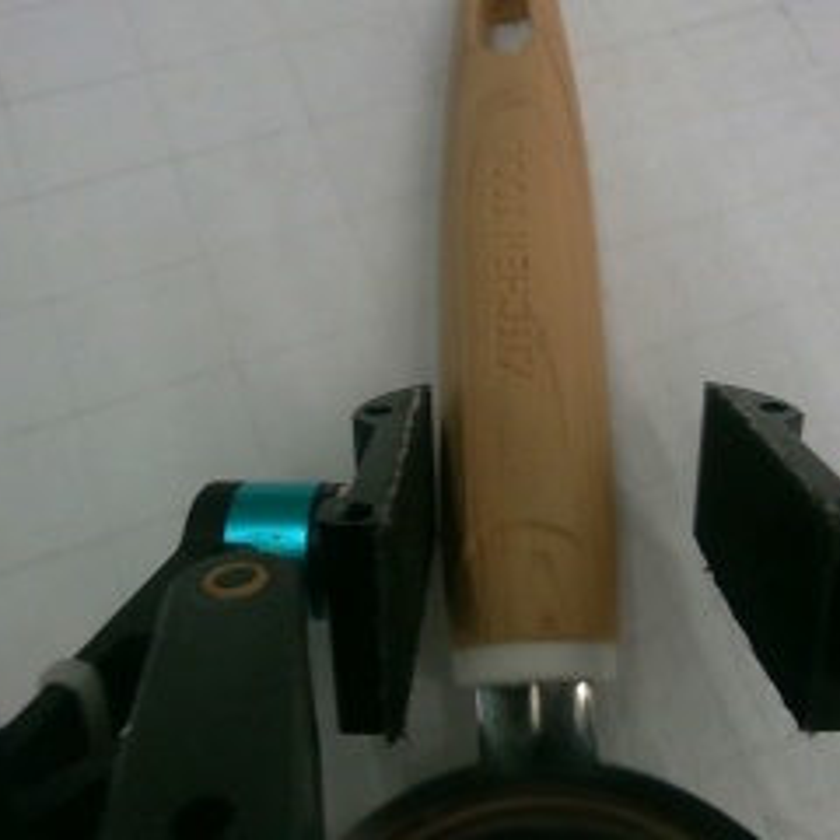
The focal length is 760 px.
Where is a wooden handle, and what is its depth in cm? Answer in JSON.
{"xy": [530, 474], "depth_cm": 9.2}
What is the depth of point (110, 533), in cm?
10.5
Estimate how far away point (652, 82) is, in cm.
13.9
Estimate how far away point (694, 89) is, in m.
0.139
